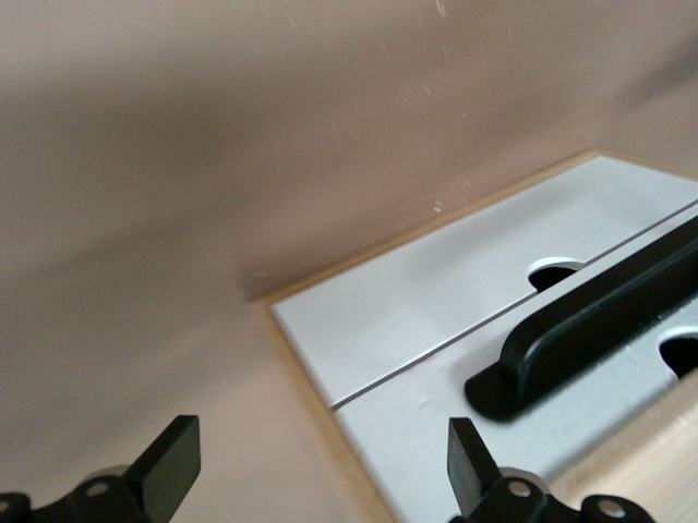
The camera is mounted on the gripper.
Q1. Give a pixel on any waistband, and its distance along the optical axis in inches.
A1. I can't see the waistband here.

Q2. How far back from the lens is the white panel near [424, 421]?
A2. Close to 8.6 inches.

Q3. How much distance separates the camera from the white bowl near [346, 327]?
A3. There isn't a white bowl in this view.

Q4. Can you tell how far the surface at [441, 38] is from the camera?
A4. 10.9 inches from the camera.

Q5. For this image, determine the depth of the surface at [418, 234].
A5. Somewhere near 13.7 inches.

